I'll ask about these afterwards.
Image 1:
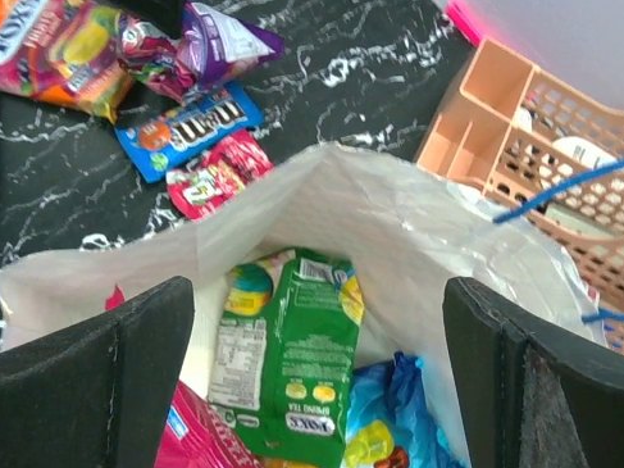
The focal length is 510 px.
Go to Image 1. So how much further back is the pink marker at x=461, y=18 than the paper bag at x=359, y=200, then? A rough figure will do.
337 mm
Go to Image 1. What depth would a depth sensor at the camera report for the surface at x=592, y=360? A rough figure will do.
79 mm
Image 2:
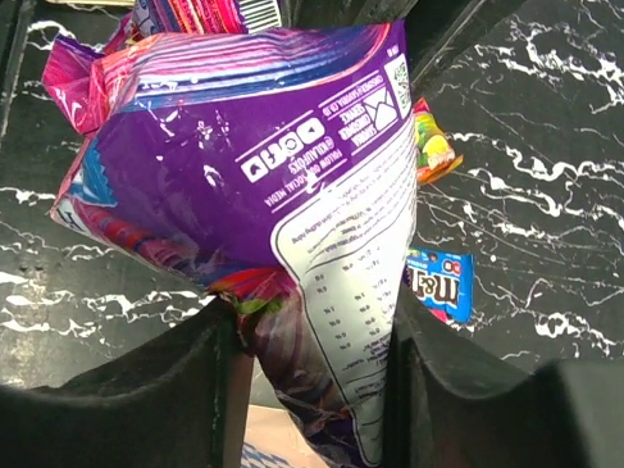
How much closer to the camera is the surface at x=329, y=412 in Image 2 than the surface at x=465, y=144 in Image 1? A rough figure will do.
445 mm
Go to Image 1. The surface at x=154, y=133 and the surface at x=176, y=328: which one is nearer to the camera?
the surface at x=176, y=328
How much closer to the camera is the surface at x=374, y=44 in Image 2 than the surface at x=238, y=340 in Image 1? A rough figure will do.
341 mm
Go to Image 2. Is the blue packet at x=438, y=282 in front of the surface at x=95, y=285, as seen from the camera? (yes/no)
no
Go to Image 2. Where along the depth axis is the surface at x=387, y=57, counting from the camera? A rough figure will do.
97 mm
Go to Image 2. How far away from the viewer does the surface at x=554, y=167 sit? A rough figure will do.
544 mm
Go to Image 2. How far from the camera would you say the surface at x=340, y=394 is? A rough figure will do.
103 mm
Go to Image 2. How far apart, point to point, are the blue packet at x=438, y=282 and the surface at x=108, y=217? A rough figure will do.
396 mm
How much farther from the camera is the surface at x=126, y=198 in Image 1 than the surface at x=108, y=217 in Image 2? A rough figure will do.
393 mm
